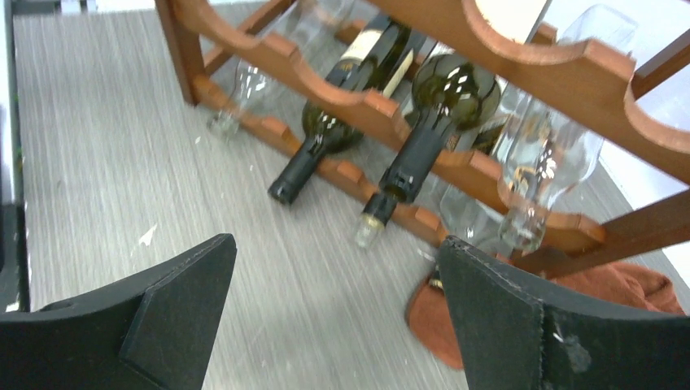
How far left or right should I steer the arm to line up with the bottle at pixel (374, 62)? I need it in inches.
right: 1.7
sideways move needed to align with the brown cloth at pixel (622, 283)? I need it in inches.
right: 12.0
How far ahead of the fingertips, along the approach axis, is the bottle at pixel (374, 62)? I need it in inches. Just the number.
11.4
How far ahead of your fingertips is the brown cloth, counting only the way the gripper faces? I need it in inches. Just the number.
3.4
